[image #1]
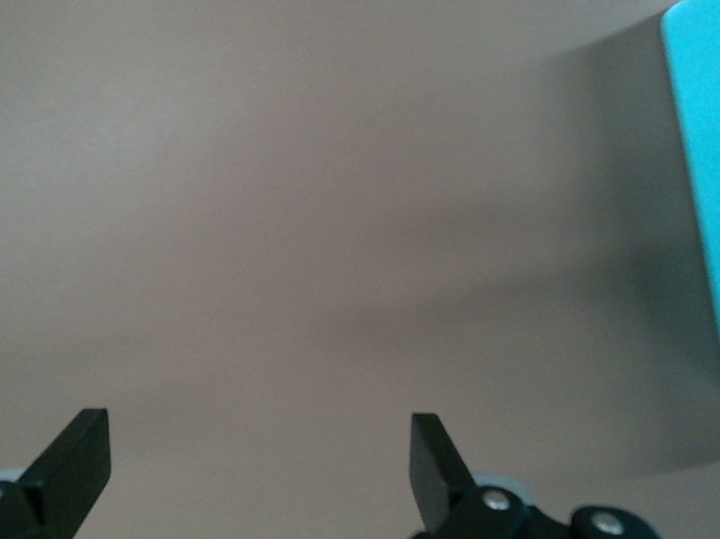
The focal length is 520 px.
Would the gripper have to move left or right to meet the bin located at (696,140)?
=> Right.
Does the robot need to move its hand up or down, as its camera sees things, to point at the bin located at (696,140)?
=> Up.
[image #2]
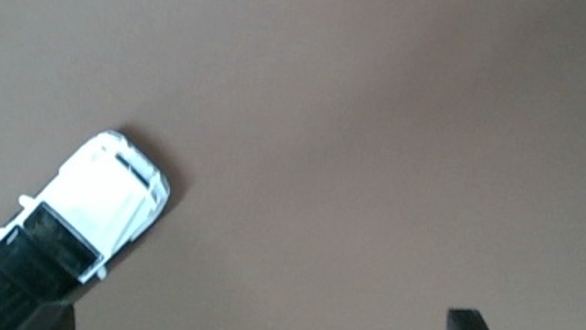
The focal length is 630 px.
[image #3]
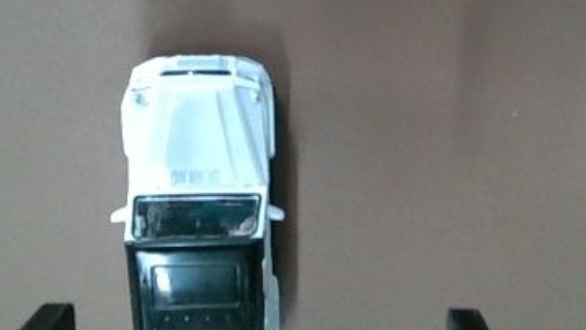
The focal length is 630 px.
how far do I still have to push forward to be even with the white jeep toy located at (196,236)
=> 33mm.
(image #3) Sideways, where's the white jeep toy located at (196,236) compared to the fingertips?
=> Left by 23mm.
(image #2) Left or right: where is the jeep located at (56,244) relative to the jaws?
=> Left.
